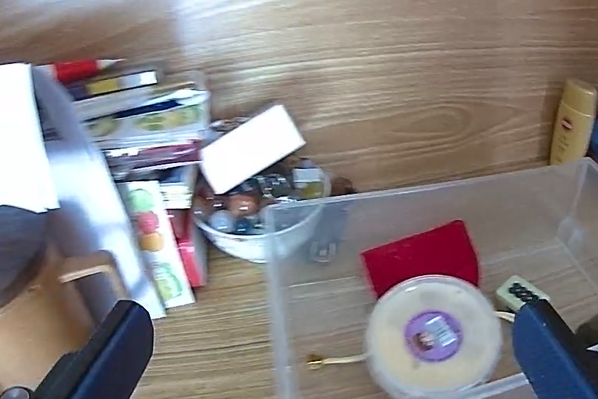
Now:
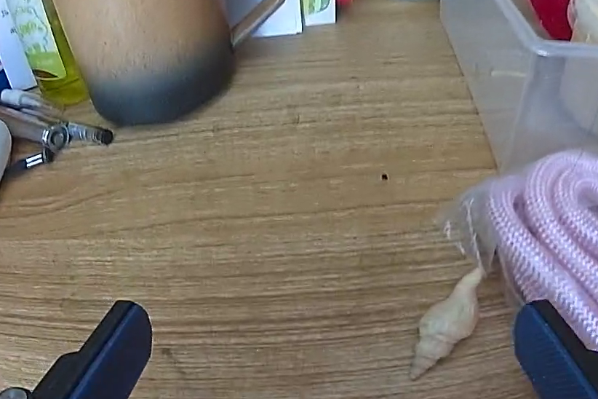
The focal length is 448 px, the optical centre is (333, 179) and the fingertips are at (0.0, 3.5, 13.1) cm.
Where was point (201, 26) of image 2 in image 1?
[69, 350]
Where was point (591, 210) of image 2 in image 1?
out of view
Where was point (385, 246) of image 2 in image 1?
out of view
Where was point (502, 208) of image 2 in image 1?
out of view
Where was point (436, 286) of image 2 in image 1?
out of view
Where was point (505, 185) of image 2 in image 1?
out of view
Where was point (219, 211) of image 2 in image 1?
out of view
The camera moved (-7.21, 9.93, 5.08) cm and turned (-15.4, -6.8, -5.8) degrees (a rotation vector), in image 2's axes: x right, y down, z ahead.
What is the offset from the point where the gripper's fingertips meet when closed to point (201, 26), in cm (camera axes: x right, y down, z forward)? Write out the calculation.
In image 1: (69, 350)
Lens distortion: too large to triangulate
Depth by eye ≈ 19.9 cm
Right of the camera ≈ -6.3 cm
Down from the camera ≈ -7.3 cm
From the fingertips = (right, down, depth) - fingertips = (-6.3, -7.3, 19.9) - (0.0, 3.5, 13.1) = (-6.3, -10.8, 6.8) cm
Between the fingers? no
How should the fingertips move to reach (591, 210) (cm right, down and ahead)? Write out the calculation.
In image 1: out of view, so can't triangulate
Depth by eye ≈ 15.2 cm
Right of the camera ≈ 9.9 cm
Down from the camera ≈ 1.2 cm
From the fingertips = (right, down, depth) - fingertips = (9.9, 1.2, 15.2) - (0.0, 3.5, 13.1) = (9.9, -2.3, 2.1) cm
Between the fingers? no
